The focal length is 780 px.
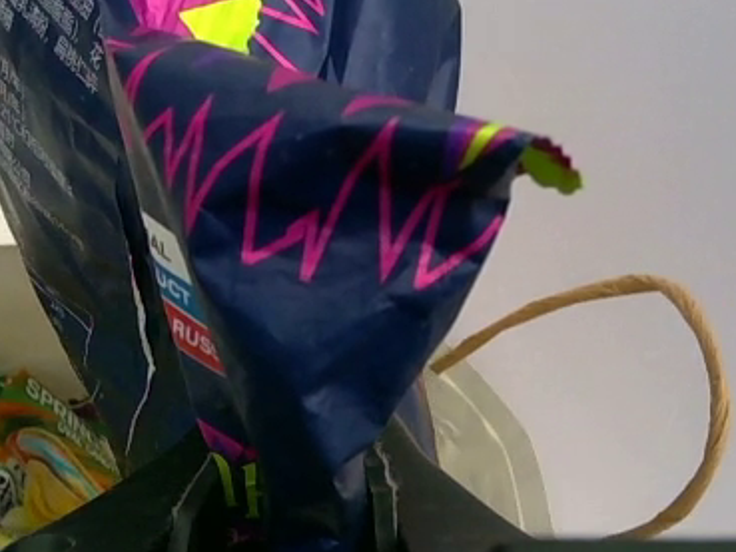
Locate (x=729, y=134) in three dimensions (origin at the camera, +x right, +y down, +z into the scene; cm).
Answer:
(17.5, -6.8, 38.8)

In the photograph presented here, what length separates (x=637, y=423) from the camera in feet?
1.517

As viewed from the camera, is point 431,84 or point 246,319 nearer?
point 246,319

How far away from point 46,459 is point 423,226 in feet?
0.921

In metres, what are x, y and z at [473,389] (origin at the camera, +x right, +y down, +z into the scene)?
(0.039, 0.043, 0.291)

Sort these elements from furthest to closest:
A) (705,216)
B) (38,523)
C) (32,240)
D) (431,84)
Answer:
(705,216) → (38,523) → (32,240) → (431,84)

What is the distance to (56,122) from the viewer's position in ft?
0.403

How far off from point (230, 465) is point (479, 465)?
0.210 metres

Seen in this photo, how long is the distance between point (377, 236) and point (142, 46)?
0.104ft

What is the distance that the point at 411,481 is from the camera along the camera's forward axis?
96 millimetres

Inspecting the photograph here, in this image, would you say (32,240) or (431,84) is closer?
(431,84)

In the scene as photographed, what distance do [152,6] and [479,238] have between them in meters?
0.046

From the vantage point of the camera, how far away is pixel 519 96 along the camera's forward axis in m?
0.490

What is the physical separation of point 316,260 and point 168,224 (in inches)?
0.70

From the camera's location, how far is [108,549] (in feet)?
0.234

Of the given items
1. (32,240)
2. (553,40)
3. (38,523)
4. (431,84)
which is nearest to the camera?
(431,84)

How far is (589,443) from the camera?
495 millimetres

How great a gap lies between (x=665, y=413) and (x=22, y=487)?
1.114 ft

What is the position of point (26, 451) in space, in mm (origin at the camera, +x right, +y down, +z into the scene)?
(-133, 69, 297)

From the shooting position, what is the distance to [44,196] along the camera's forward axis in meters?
0.139

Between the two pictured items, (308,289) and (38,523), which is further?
(38,523)

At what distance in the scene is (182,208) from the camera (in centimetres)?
7.3

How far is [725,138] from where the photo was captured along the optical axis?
1.277 feet
